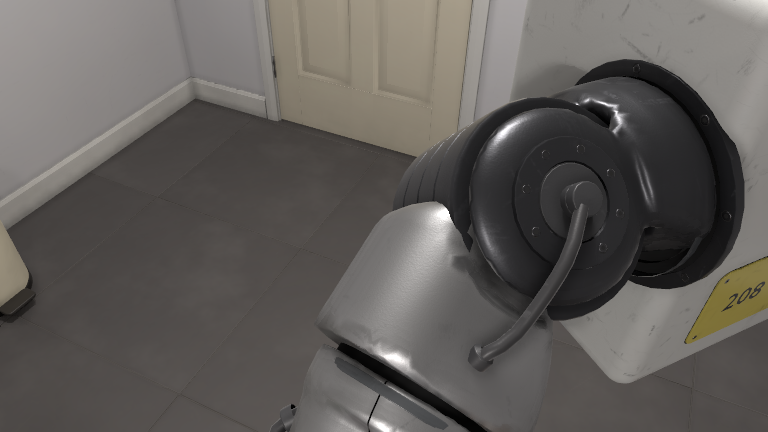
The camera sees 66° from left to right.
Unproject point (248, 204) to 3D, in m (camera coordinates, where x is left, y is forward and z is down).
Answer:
(0.484, 2.113, -0.041)

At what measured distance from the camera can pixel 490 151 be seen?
258 millimetres

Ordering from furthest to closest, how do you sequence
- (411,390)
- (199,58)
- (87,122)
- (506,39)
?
(199,58)
(87,122)
(506,39)
(411,390)

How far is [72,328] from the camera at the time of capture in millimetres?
1687

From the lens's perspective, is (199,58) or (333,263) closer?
(333,263)

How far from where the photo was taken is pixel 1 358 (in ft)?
5.269

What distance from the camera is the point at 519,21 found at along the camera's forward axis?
1.838 meters

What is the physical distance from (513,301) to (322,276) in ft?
5.322

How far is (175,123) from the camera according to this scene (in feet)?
8.229

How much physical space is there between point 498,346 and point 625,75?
17.4 centimetres

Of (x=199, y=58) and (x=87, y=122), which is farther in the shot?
(x=199, y=58)

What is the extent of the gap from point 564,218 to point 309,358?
1449mm

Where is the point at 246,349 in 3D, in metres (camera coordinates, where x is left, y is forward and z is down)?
(0.381, 1.642, 0.370)

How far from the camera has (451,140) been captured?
290 millimetres

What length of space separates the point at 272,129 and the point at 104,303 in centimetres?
102.3

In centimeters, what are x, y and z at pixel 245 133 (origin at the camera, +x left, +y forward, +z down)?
(57.5, 245.9, -34.3)

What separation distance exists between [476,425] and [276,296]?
1.587 m

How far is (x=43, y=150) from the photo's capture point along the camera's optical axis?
2.047m

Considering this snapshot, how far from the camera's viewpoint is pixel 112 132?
2.288 meters

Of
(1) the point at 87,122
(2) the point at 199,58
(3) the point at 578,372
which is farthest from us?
(2) the point at 199,58

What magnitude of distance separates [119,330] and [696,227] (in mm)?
1694

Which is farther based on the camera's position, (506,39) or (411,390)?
(506,39)

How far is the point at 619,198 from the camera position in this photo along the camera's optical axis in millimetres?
267
